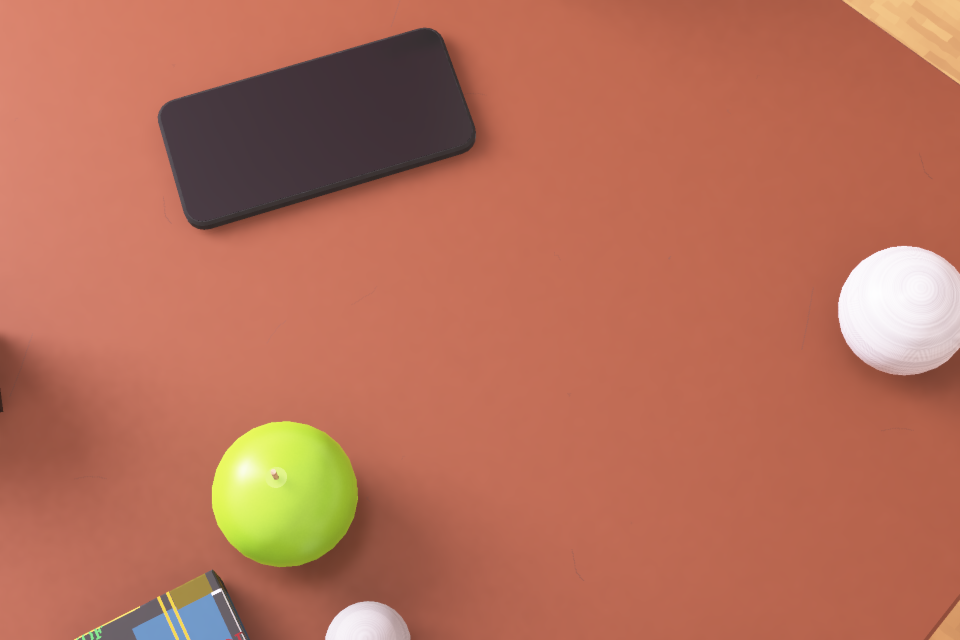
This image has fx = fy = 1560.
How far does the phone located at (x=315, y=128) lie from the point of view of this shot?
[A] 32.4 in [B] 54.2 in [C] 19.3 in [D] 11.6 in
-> [A]
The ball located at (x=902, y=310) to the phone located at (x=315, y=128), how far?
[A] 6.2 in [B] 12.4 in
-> [B]
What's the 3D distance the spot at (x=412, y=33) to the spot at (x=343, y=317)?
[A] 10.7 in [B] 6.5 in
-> [B]
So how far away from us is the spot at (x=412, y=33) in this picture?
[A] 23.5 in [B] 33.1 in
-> [B]
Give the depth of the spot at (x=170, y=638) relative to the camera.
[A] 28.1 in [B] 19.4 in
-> [A]
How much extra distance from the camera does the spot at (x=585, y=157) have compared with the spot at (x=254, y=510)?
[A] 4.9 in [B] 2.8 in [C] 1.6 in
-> [A]
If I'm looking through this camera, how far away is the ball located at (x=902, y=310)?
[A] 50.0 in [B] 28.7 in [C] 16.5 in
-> [B]
